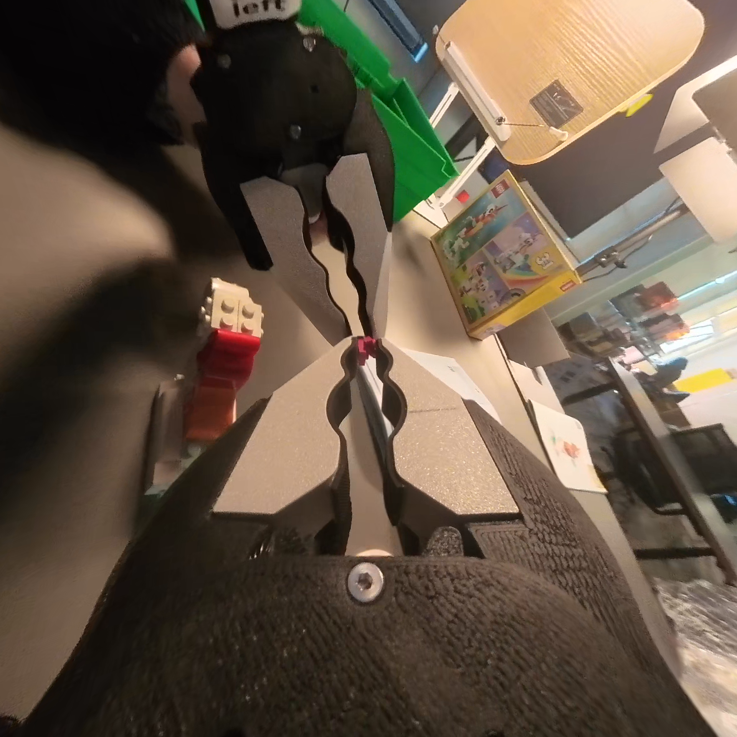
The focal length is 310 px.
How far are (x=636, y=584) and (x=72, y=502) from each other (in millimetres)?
607

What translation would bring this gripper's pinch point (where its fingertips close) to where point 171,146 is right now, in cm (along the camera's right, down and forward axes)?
(-14.8, -15.4, 8.0)

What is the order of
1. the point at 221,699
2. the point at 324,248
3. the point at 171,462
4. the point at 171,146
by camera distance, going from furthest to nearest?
the point at 324,248, the point at 171,146, the point at 171,462, the point at 221,699

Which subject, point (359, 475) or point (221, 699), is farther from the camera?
point (359, 475)

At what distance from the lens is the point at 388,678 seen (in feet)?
0.134

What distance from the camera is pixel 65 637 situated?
10.0 centimetres

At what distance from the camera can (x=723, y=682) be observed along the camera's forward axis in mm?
338

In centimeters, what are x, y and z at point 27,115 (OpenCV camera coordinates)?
(-18.9, -14.0, 17.1)

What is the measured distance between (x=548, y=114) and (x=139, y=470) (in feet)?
2.016

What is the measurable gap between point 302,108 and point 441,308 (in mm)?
309

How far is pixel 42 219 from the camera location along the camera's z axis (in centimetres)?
15.2

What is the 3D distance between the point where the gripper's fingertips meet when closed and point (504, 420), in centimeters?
30.1

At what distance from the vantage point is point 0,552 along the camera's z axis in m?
0.099

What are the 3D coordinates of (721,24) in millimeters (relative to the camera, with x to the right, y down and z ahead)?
(1347, -1312, 1180)

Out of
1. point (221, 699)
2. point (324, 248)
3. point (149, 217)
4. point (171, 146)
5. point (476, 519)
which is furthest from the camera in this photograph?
point (324, 248)

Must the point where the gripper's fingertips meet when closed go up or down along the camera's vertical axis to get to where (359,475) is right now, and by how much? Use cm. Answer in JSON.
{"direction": "down", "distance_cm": 8.4}

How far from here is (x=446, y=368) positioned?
340mm

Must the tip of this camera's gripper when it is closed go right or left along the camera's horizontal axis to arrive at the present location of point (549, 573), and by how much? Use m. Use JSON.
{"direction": "right", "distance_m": 0.032}

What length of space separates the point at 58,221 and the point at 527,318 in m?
0.633

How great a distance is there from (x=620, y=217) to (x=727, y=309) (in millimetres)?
2416

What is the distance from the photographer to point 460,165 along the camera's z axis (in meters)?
2.589

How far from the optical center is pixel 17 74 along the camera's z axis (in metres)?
0.179

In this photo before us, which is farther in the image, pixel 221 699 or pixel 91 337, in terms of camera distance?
pixel 91 337

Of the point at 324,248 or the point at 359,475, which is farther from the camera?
the point at 324,248

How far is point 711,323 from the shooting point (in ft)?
15.371

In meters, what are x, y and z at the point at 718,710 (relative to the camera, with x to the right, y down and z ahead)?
(0.334, 0.326, 0.295)

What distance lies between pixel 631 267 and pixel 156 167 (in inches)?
223.63
